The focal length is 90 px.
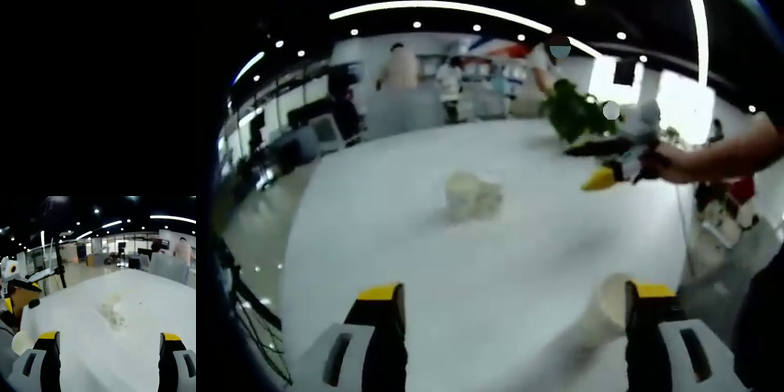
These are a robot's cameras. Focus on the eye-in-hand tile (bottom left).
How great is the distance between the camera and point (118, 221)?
307.7 cm

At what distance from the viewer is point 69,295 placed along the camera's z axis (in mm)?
540

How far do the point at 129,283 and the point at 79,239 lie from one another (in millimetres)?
5648

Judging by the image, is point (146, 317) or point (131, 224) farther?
point (131, 224)

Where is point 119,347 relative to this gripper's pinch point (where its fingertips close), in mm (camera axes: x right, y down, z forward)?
(30, 96, 85)

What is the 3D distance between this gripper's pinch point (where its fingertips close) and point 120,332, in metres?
0.156

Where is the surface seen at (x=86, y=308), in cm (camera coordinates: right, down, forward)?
(-5.3, 6.5, 39.9)

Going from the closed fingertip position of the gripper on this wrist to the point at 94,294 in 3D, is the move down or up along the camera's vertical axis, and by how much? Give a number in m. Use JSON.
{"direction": "up", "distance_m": 0.054}

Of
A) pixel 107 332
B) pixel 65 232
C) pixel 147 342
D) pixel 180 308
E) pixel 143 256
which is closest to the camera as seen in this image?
pixel 147 342

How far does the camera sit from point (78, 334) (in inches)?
10.49

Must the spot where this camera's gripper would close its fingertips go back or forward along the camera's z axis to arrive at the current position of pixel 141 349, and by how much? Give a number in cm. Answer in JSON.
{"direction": "forward", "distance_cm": 6.2}

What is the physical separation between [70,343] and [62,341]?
34 millimetres

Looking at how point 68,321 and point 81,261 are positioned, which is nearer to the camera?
point 68,321

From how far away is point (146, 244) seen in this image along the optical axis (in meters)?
3.971

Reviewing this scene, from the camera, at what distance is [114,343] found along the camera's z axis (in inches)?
8.88

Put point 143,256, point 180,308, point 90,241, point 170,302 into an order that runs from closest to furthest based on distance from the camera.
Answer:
point 180,308
point 170,302
point 143,256
point 90,241

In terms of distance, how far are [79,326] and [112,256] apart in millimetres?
5219

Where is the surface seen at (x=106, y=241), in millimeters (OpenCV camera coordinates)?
(496, -3612, 5114)

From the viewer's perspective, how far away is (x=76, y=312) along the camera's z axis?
379 millimetres

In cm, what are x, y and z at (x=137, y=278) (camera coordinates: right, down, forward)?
(34.1, -13.1, 68.6)

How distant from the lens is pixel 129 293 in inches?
18.74

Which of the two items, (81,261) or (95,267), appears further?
(81,261)

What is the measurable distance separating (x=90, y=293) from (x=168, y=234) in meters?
5.081

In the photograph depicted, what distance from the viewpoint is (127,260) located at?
459.4cm

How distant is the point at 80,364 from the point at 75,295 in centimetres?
39.7

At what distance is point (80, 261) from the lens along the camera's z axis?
5.344m

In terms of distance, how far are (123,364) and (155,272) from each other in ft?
3.091
